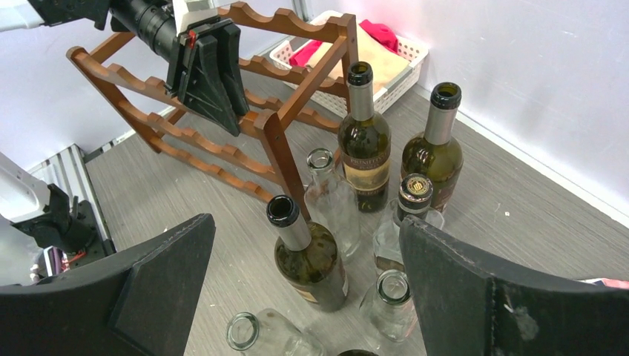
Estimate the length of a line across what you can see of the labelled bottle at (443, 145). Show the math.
Actual size ≈ 5.8 cm
Edge pixels: (415, 136), (462, 152)
Size in the image = √((462 − 415)² + (152 − 136)²) = 50 px
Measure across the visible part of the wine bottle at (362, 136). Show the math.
Actual size ≈ 7.0 cm
Edge pixels: (337, 136), (389, 136)
Size in the image = 389 − 337 = 52 px
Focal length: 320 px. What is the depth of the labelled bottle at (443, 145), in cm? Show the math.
Depth = focal length × actual size ÷ size in the image = 320 × 5.8 ÷ 50 = 37.1 cm
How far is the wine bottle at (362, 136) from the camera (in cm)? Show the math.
Depth = focal length × actual size ÷ size in the image = 320 × 7.0 ÷ 52 = 43.1 cm
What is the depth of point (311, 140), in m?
0.692
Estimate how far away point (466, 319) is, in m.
0.087
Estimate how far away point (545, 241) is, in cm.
50.0
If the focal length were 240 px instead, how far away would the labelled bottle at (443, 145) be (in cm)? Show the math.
Depth = focal length × actual size ÷ size in the image = 240 × 5.8 ÷ 50 = 27.8 cm
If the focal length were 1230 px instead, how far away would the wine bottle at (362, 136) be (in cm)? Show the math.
Depth = focal length × actual size ÷ size in the image = 1230 × 7.0 ÷ 52 = 165.6 cm
